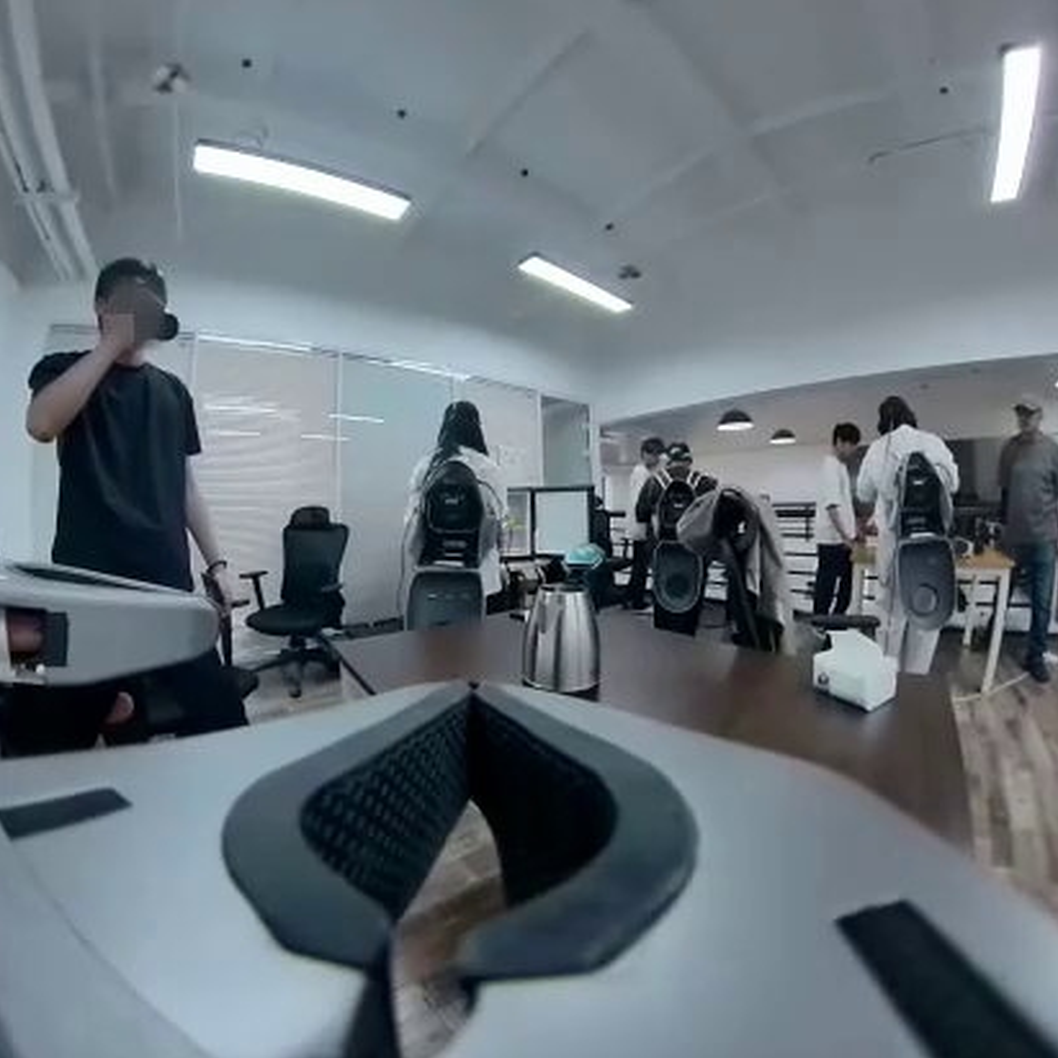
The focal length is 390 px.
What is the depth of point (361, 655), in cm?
90.0
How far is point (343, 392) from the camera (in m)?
2.972
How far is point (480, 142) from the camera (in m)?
2.267
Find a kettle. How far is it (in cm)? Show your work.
Position in the image: (559, 639)
Endpoints: (523, 640), (598, 640)
Size in pixels = 598 - 523 = 75 px
Real size ≈ 14.1 cm
Distance from the camera = focal length · real size / size in pixels = 390 · 14.1 / 75 = 73.3 cm
